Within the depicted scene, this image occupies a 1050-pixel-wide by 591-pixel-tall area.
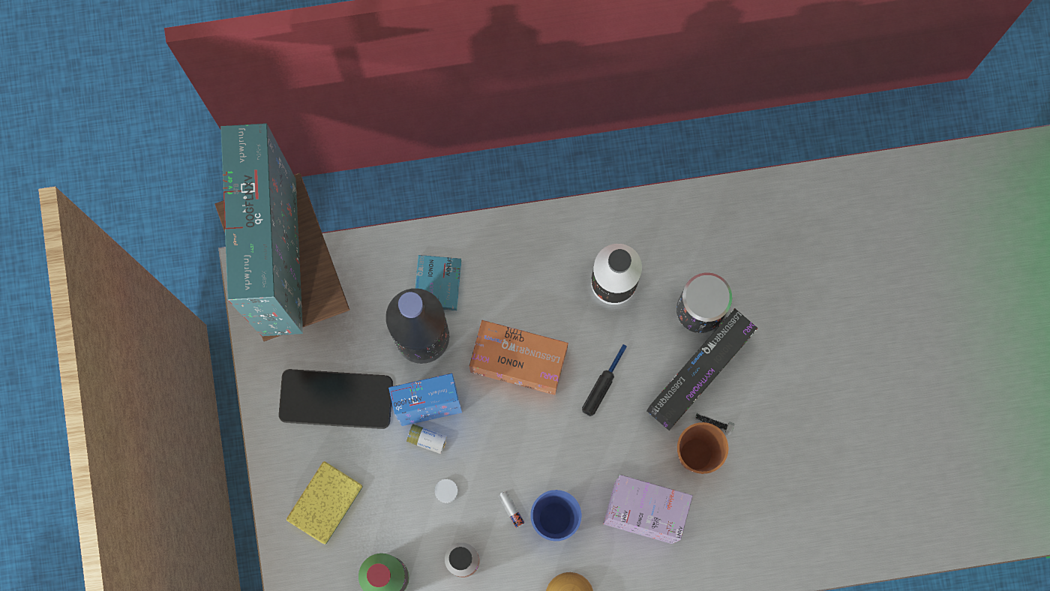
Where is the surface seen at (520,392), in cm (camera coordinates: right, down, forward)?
(-0.6, 13.4, 285.3)

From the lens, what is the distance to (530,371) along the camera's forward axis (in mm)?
2782

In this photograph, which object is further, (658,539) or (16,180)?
(16,180)

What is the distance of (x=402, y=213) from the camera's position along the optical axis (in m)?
3.620

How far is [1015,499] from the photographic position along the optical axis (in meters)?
2.831

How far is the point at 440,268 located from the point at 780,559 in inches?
24.03

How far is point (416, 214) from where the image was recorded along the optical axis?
11.876 ft

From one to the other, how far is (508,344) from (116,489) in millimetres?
567

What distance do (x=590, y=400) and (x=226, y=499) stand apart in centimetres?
92.9

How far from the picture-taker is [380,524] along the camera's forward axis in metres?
2.826

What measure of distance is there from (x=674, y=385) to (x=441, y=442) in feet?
1.072

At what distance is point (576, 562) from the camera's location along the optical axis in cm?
281.8

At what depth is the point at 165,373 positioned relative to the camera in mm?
3050

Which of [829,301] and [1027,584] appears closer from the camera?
[829,301]

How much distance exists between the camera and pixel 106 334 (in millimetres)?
2616

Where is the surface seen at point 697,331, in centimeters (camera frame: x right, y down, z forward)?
(23.7, 4.9, 284.4)

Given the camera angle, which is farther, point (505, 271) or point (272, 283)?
point (505, 271)

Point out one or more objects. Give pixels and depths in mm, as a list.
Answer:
- can (703, 302): 2749 mm
- box (261, 230): 2326 mm
